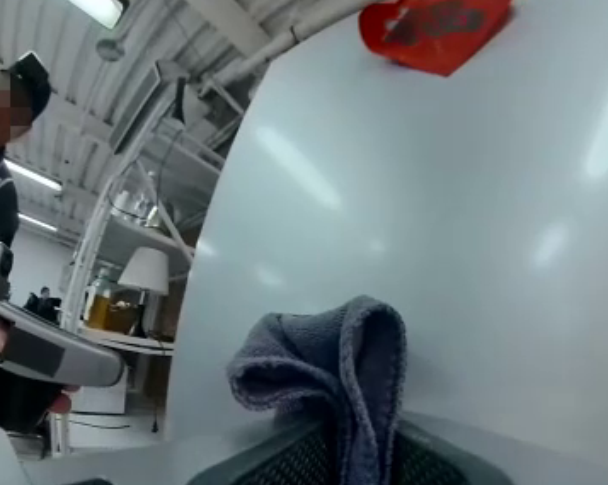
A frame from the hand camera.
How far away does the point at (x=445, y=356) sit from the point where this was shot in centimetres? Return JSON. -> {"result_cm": 9.5}
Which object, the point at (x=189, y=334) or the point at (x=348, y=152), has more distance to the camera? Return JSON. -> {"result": "point at (x=189, y=334)"}
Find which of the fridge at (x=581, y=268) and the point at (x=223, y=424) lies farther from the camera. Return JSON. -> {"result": "point at (x=223, y=424)"}
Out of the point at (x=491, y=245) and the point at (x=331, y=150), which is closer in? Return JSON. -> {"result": "point at (x=491, y=245)"}
